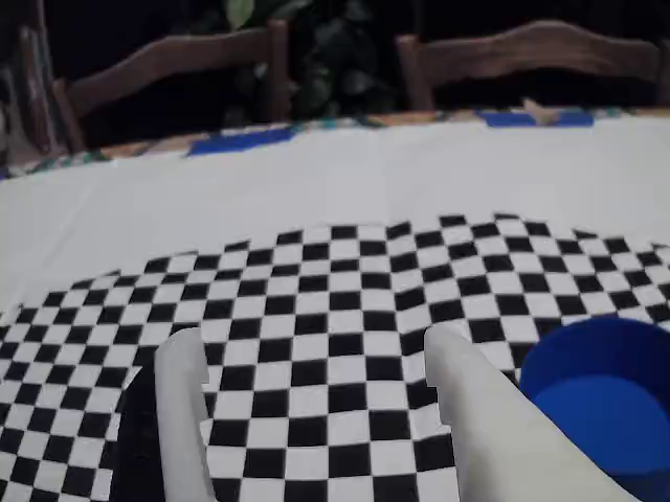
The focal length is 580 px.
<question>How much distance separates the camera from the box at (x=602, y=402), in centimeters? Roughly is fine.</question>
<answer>~27 centimeters</answer>
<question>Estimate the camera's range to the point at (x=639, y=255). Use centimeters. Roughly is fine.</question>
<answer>~38 centimeters</answer>
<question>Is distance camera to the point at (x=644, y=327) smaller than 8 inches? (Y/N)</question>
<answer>N</answer>
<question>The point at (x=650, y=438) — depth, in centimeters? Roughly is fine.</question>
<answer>~24 centimeters</answer>
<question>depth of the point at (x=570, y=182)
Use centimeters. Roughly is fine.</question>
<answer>~48 centimeters</answer>
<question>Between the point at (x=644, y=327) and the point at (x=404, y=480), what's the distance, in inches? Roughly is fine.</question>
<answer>~6 inches</answer>
